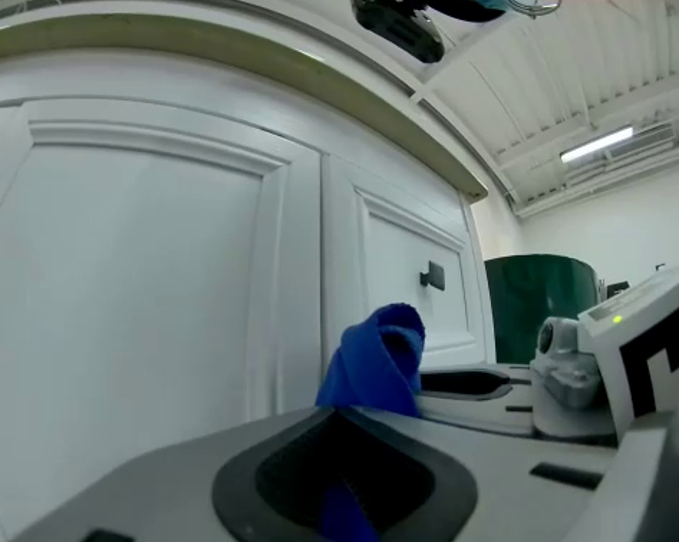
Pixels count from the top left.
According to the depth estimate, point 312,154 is 20 centimetres from the camera.
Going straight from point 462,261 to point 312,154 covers 27 centimetres.
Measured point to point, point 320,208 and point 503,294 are 66 centimetres apart.
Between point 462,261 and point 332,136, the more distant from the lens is point 462,261.
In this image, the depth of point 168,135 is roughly 13 centimetres.
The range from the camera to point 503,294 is 57 centimetres.
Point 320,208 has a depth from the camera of 19 centimetres.
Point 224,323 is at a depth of 12 centimetres.
